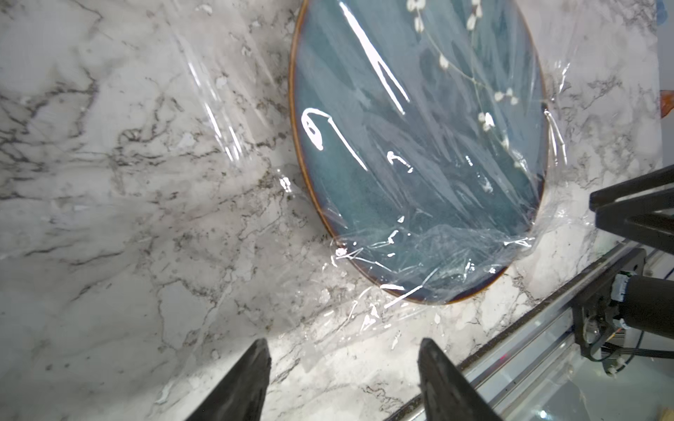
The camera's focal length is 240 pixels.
Q1. Suppose you drive the end effector forward by 7 centimetres. Would you still come up short of the plate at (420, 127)?
A1. yes

Q2. Give me the side offset to the plate, measured from the fingertips. [cm] Tell me briefly.
A2. About 5.2 centimetres right, I think.

Q3. From the wrist camera's point of view, how high or low is the plate relative to the gripper's aim (cm)? Tell me briefly.
A3. Looks like 6.6 centimetres up.

